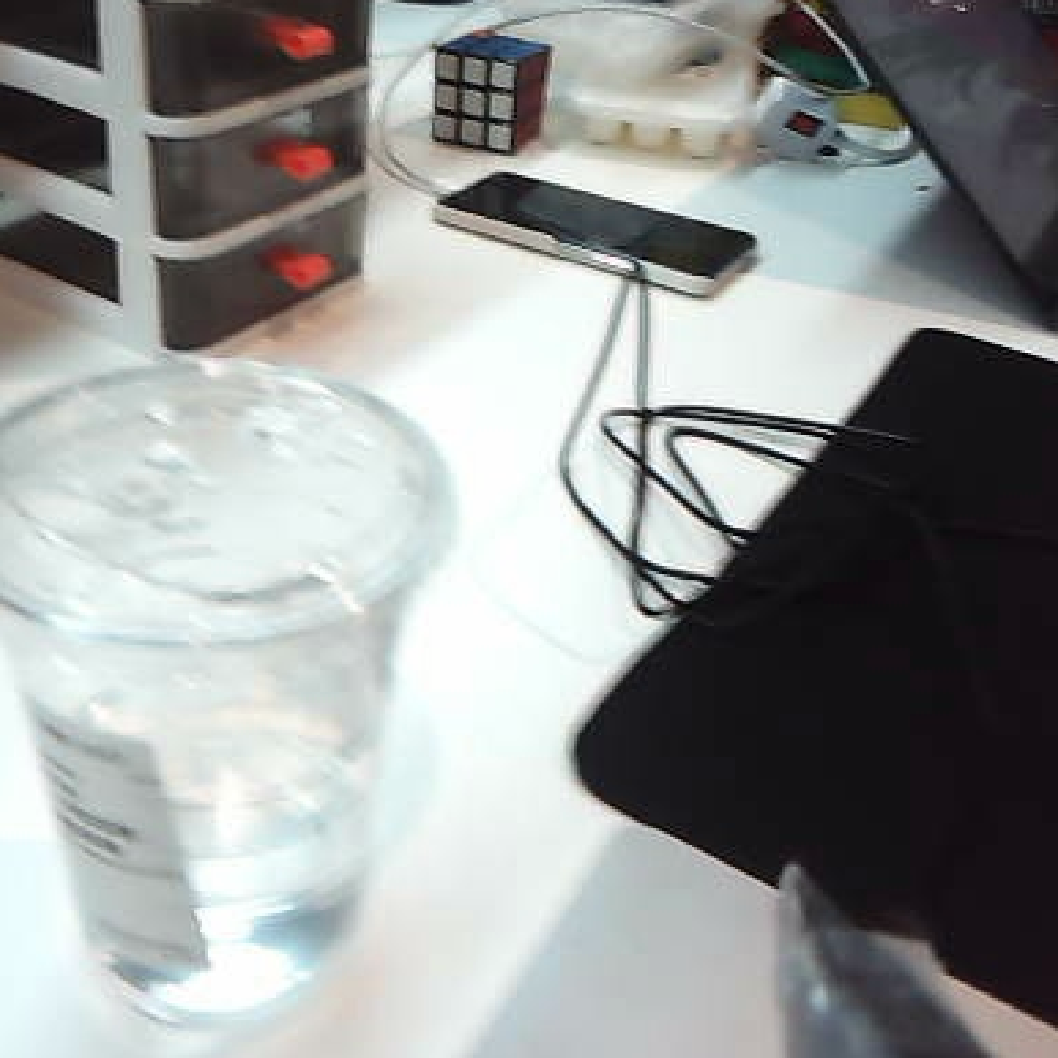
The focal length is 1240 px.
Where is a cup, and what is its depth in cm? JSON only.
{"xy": [192, 679], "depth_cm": 20.4}
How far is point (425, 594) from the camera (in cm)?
40.2
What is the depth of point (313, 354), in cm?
53.6
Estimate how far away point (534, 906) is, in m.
0.300
